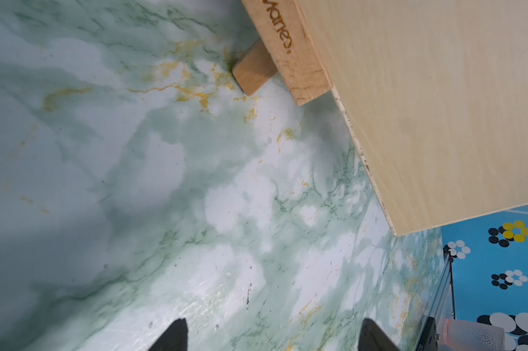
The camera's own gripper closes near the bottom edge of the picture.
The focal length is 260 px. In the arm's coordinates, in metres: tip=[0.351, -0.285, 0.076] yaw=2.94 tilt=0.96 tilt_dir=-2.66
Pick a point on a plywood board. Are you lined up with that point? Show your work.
Plywood board: at (475, 65)
Where the gripper would land if lowered vertically: (187, 298)
Error right in the image ≈ 0.090 m
Error up in the image ≈ 0.110 m
Image right, in the arm's axes = (cos(yaw), sin(yaw)) = (cos(2.94), sin(2.94)) = (-0.980, 0.200)
Image up, in the arm's axes = (-sin(yaw), cos(yaw)) = (-0.200, -0.980)
Move = error right × image right + error up × image up = 0.090 × (-0.980, 0.200) + 0.110 × (-0.200, -0.980) = (-0.110, -0.090) m
New position = tip + move = (0.351, -0.285) + (-0.110, -0.090) = (0.241, -0.375) m
Length of the move = √((-0.110)² + (-0.090)²) = 0.142 m
Lined up (within 0.02 m)? 0.142 ≥ 0.02, so no
